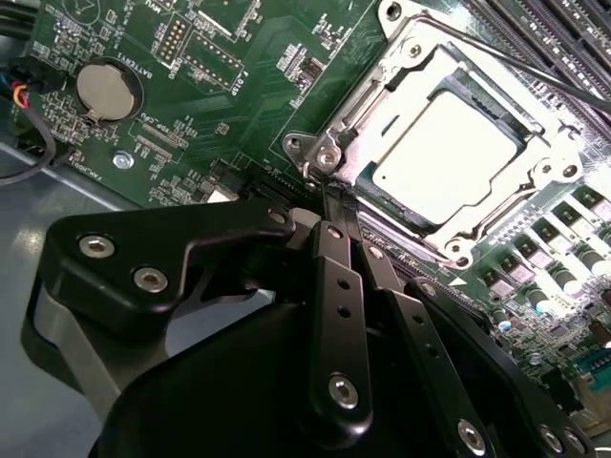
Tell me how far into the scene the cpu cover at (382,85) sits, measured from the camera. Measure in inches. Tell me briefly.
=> The camera sees the cpu cover at (382,85) at a depth of 5.1 in.
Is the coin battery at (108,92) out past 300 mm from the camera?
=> no
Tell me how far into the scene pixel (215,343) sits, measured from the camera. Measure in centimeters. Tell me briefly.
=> Measured from the camera, pixel (215,343) is 7.2 cm away.
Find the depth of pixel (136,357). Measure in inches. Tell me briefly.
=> Looking through the camera, pixel (136,357) is about 2.7 in away.
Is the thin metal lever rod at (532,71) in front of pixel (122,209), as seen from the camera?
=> yes
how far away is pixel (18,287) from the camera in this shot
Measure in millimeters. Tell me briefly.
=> The range from the camera to pixel (18,287) is 162 mm.
